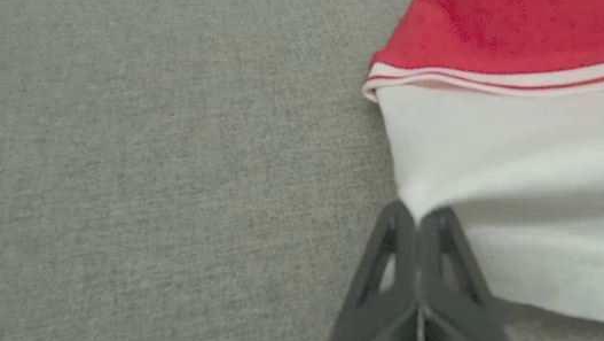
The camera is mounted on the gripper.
Say the depth of the surface at (x=244, y=141). (in centimeters) Digits only.
Answer:
17.9
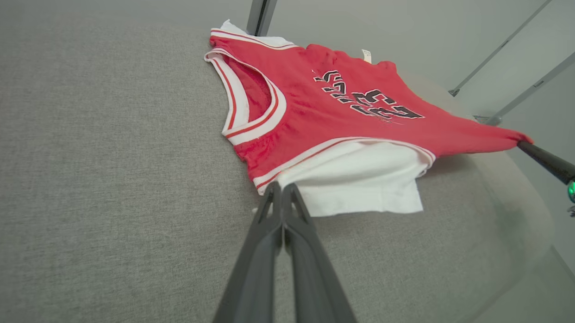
Say the depth of the surface at (x=196, y=54). (in centimeters) Digits only.
Answer:
30.6
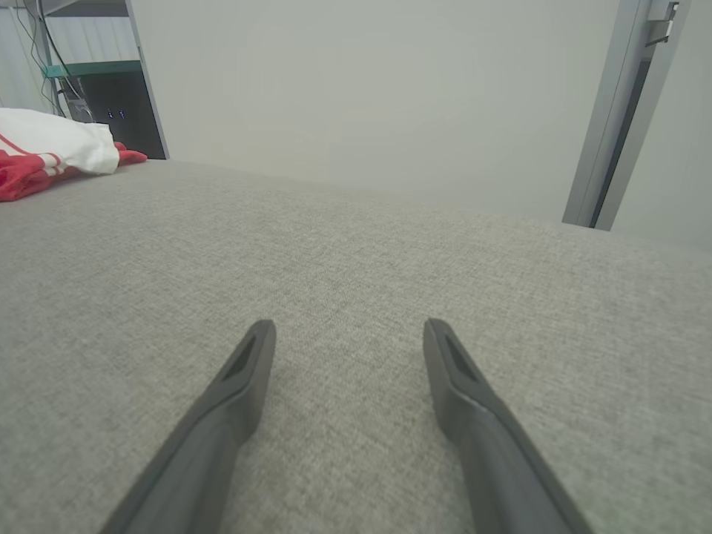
Say the depth of the surface at (x=240, y=371). (in centimeters) Digits only.
Answer:
8.5
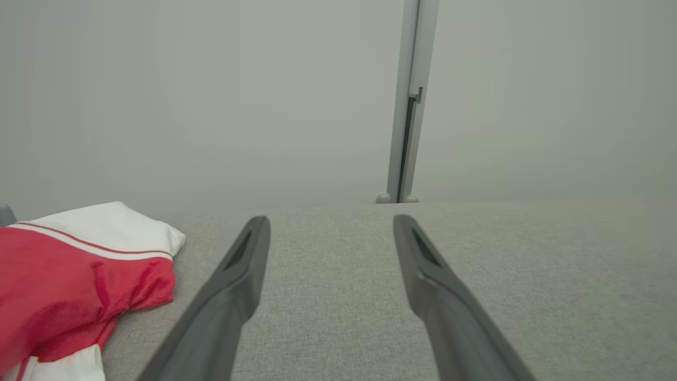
Say the depth of the surface at (x=569, y=280). (in centimeters) Digits only.
Answer:
30.7
